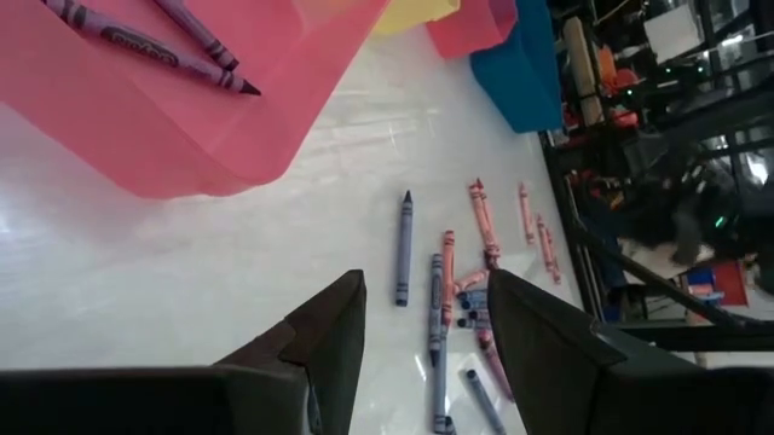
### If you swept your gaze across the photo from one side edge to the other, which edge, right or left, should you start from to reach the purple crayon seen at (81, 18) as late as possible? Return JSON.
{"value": "right"}

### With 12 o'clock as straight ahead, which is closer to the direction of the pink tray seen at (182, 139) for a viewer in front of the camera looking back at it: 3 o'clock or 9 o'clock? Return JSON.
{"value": "3 o'clock"}

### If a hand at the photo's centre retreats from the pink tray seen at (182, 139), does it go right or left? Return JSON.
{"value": "right"}

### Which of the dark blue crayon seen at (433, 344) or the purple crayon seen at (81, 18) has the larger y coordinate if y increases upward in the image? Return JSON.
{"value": "the purple crayon"}

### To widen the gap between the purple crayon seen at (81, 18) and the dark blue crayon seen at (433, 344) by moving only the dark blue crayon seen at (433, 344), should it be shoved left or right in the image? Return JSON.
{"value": "right"}

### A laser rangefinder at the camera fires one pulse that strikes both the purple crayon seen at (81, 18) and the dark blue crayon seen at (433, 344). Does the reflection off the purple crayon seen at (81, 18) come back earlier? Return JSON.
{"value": "yes"}

